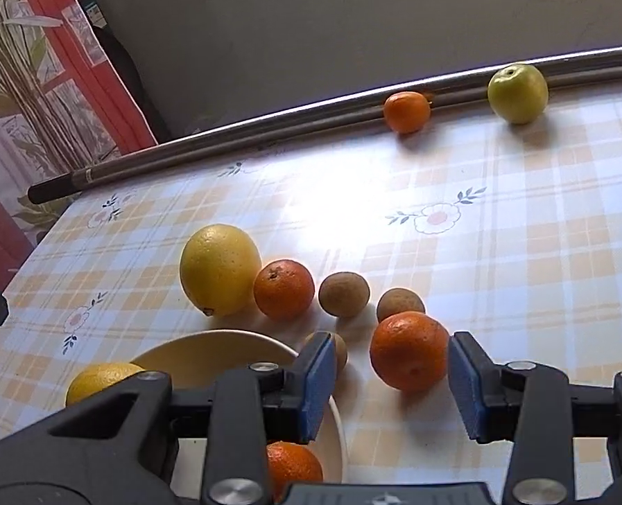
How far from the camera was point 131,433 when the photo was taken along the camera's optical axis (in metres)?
0.07

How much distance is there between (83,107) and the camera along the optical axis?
97.7 centimetres

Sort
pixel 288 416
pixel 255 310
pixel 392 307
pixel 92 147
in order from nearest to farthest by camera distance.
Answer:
pixel 288 416
pixel 392 307
pixel 255 310
pixel 92 147

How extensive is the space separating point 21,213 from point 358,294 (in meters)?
0.85

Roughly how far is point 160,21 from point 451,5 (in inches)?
37.01

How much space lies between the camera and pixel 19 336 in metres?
0.45

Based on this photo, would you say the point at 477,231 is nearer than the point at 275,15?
Yes

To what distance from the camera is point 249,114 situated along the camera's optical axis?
1713mm

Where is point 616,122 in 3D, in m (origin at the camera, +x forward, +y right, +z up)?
(0.321, 0.221, 0.093)

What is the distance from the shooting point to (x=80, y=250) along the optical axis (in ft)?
1.74

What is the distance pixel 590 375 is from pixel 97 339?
355mm

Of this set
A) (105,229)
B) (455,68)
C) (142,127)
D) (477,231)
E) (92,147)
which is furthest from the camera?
(455,68)

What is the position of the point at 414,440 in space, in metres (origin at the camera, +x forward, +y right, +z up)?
(0.227, 0.046, -0.088)

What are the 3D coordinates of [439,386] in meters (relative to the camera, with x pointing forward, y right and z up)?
(0.242, 0.061, -0.066)

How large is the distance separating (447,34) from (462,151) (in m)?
1.11

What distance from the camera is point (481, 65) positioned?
1.35 m

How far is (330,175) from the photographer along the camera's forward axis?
1.402 feet

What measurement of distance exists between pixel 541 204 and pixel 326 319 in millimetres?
151

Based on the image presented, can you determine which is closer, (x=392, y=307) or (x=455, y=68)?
(x=392, y=307)

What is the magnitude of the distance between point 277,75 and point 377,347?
1.48 metres

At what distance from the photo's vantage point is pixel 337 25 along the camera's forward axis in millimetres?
1404

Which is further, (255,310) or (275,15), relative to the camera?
(275,15)

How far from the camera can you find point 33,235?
2.993 feet
